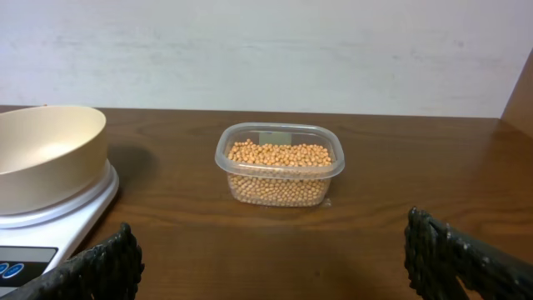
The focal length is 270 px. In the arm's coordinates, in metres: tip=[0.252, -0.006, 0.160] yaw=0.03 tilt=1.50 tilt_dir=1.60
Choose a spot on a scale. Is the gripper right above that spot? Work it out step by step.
Scale: pixel (43, 233)
Where the gripper would land: below the image
Offset right in the image ≈ -0.225 m
Offset up in the image ≈ 0.136 m
Image right, in the arm's axes = (cos(yaw), sin(yaw)) = (cos(0.03), sin(0.03)) = (1.000, 0.030)
Image up, in the arm's axes = (-sin(yaw), cos(yaw)) = (-0.030, 1.000)
Move = offset right × image right + offset up × image up = -0.225 × (1.000, 0.030) + 0.136 × (-0.030, 1.000) = (-0.229, 0.129) m
Goal = tip + move = (0.252, -0.006) + (-0.229, 0.129) = (0.023, 0.123) m
Distance to move = √((-0.229)² + 0.129²) = 0.263 m
Lined up (within 0.02 m)? 0.263 ≥ 0.02, so no
